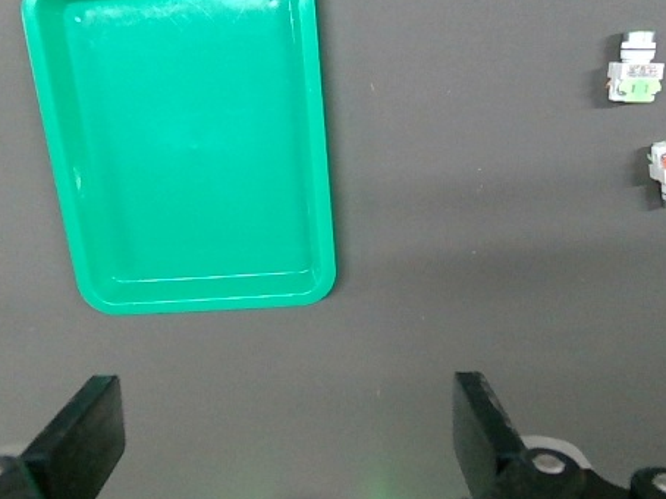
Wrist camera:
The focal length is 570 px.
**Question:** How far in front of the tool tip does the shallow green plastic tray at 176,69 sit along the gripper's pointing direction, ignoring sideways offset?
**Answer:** about 0.395 meters

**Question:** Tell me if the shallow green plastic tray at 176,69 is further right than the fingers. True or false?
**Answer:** false

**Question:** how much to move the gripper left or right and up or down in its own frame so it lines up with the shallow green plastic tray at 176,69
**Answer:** left: 0.133 meters / up: 0.150 meters

